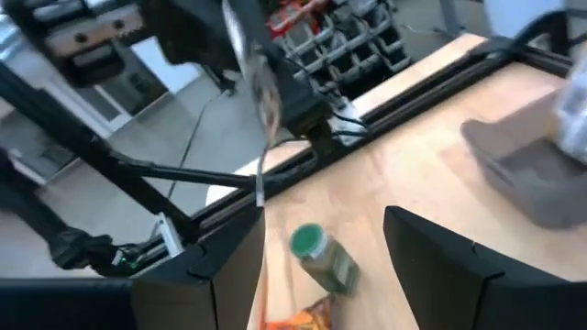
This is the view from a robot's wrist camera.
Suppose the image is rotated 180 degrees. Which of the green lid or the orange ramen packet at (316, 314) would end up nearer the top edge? The orange ramen packet.
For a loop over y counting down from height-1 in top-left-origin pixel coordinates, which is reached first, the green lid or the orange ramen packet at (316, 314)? The orange ramen packet.
